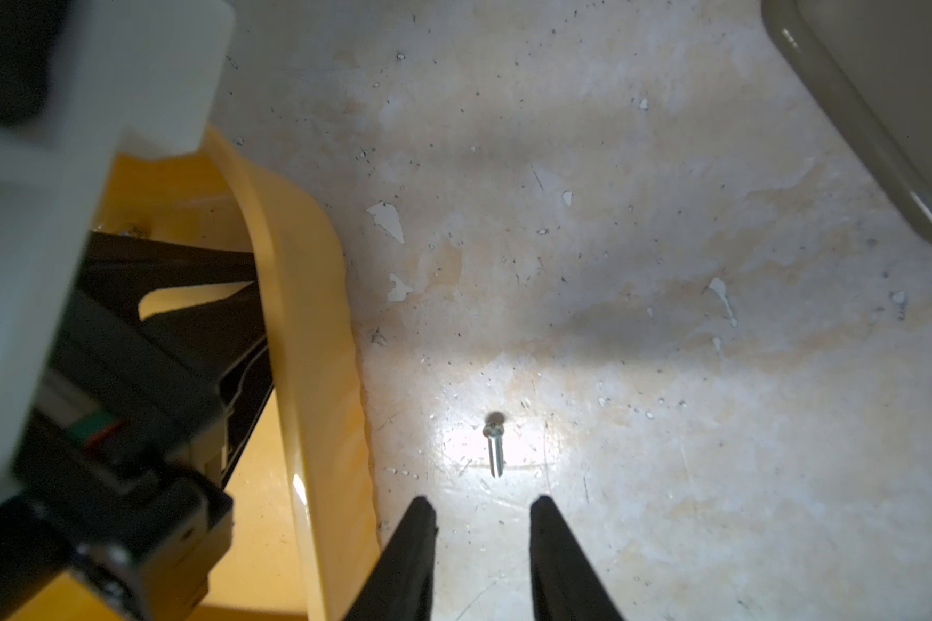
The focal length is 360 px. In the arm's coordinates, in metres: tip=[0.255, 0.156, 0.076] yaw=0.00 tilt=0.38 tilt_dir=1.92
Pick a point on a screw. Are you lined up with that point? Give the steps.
Screw: pixel (493, 432)
Going straight down, the gripper lands at: (483, 418)
Gap right in the picture: about 0.005 m
Gap up in the picture: about -0.005 m
Picture right, in the arm's axes = (cos(yaw), sin(yaw)) = (cos(0.00), sin(0.00)) = (1.000, 0.000)
Picture up, in the arm's axes = (-sin(yaw), cos(yaw)) = (0.000, 1.000)
Move = gap right * picture right + gap up * picture up = 0.005 * (1.000, 0.000) + (-0.005) * (0.000, 1.000) = (0.005, -0.005) m
Target = tip + move = (0.255, 0.156) + (0.005, -0.005) = (0.260, 0.151) m
Distance to move = sqrt(0.005^2 + (-0.005)^2) = 0.007 m
Lined up (within 0.02 m)? 0.007 < 0.02, so yes
